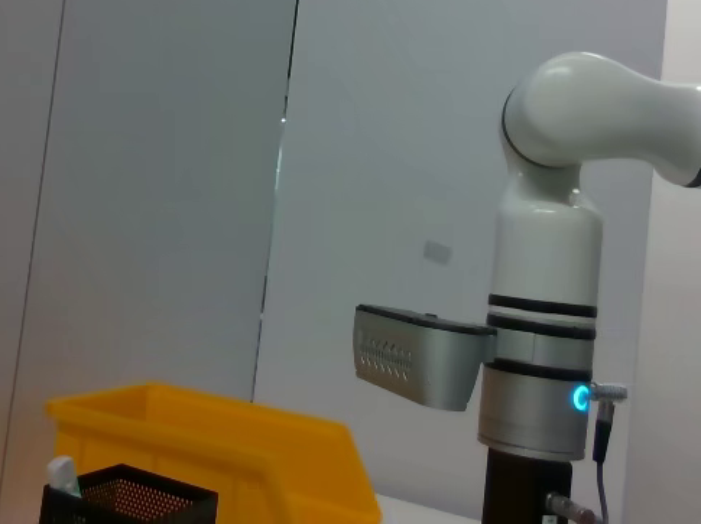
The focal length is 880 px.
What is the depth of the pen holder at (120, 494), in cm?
49.6
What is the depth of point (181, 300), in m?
0.885
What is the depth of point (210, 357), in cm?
94.2
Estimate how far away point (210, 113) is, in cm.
90.3
